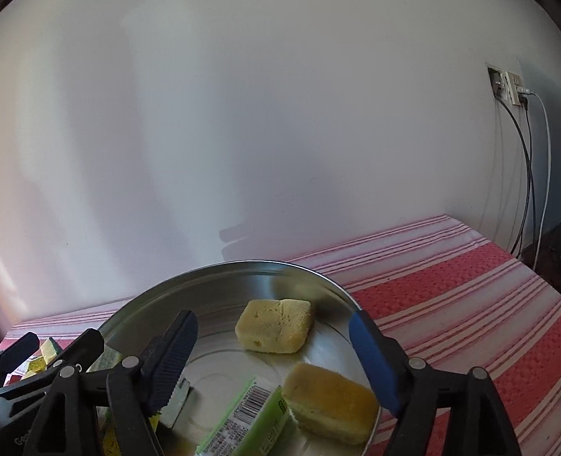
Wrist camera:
Q: Tell me the distance from the viewpoint to the spot at pixel (459,303). Give it in inches. Round it.
A: 8 inches
Q: Where along the depth axis is the spot at pixel (222,396), counting from the camera (inches)? Round it.
A: 6 inches
Q: Range to the spot at pixel (347,200) (inches)? Round it.
A: 14 inches
Q: Estimate depth: the spot at pixel (114,157). Give it in inches. Round it.
A: 11 inches
